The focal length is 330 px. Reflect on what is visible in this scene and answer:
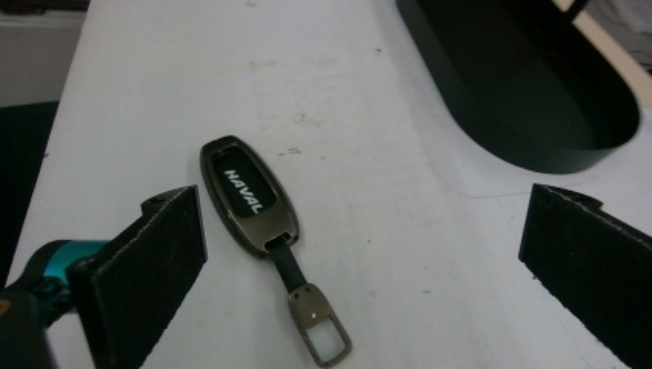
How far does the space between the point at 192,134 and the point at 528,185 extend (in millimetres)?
249

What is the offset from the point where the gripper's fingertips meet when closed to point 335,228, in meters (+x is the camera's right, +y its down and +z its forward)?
(-0.002, 0.019, 0.100)

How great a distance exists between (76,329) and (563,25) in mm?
453

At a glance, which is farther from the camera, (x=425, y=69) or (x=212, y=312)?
(x=425, y=69)

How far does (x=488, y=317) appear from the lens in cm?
19.3

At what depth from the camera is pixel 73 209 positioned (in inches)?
7.83

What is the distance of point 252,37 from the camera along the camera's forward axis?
11.96 inches

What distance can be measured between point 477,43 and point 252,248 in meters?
0.307

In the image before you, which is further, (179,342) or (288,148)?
(288,148)

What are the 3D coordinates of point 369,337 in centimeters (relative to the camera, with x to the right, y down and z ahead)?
(2.4, 8.2, 18.0)

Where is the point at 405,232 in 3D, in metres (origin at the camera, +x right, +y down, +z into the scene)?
(0.052, 0.031, 0.216)

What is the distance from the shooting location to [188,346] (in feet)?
0.554

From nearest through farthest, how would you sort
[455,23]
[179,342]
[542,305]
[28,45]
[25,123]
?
[179,342], [542,305], [455,23], [25,123], [28,45]

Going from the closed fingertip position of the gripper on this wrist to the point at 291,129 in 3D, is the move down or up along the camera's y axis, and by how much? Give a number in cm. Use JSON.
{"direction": "up", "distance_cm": 5.0}

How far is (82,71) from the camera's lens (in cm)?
25.8

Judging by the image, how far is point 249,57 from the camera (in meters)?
0.289

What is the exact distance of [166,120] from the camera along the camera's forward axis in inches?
9.54

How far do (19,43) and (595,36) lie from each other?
175.5cm

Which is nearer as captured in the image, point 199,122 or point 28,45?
point 199,122

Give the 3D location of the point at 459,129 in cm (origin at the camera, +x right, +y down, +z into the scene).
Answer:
(10.9, -4.5, 27.1)

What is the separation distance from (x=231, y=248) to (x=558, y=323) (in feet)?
0.652

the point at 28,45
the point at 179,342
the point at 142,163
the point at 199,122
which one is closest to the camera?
the point at 179,342

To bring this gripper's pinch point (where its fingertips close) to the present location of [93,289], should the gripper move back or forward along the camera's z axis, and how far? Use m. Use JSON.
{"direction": "back", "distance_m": 0.058}

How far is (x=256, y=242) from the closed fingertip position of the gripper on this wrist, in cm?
9.0

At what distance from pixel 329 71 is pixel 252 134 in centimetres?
9.6

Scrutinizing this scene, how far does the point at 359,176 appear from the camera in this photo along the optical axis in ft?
0.772

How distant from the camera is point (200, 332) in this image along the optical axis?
0.173 metres
